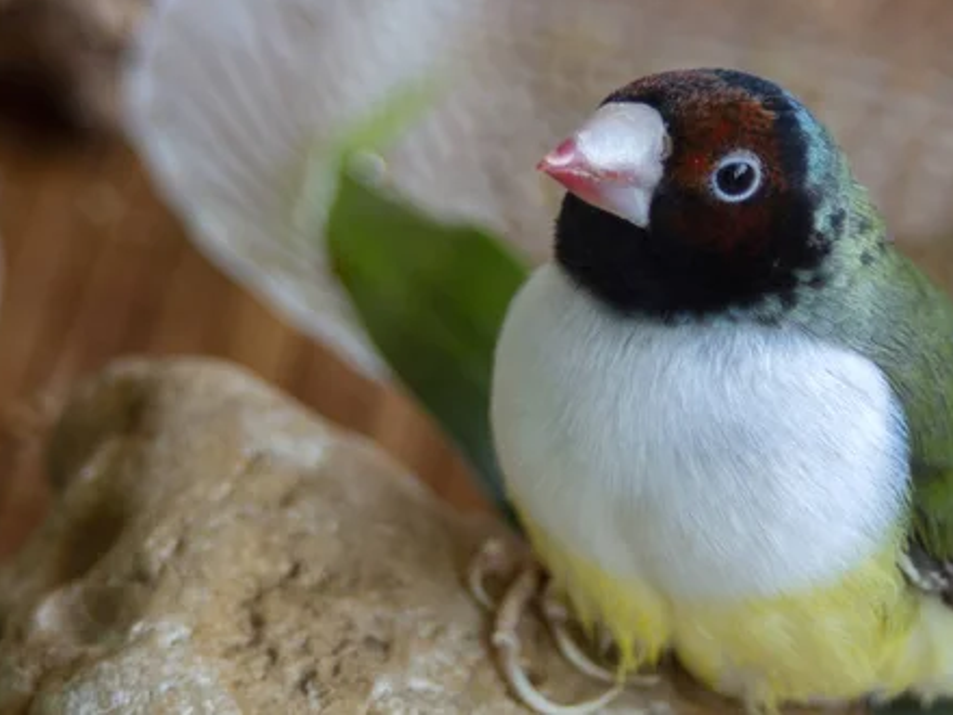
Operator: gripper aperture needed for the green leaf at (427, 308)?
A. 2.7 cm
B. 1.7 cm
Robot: B.
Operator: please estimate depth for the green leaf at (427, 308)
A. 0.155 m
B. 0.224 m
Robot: B.
